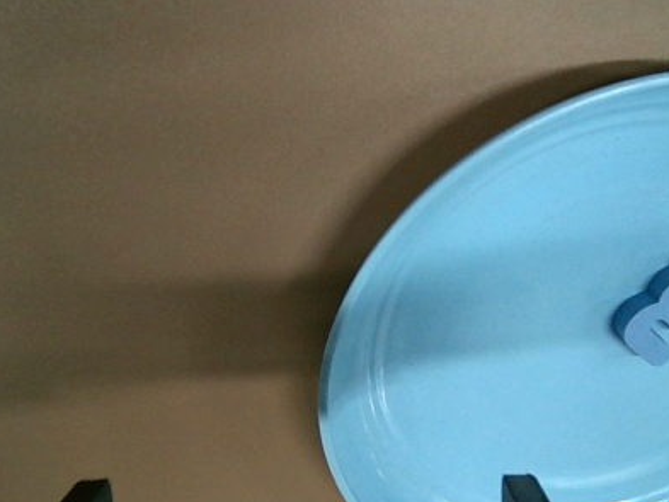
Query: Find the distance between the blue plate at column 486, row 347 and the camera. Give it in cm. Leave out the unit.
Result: 21
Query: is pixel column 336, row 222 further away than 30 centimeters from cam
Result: Nope.
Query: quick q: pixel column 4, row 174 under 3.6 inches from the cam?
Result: Nope.
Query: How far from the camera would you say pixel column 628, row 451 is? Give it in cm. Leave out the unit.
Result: 23
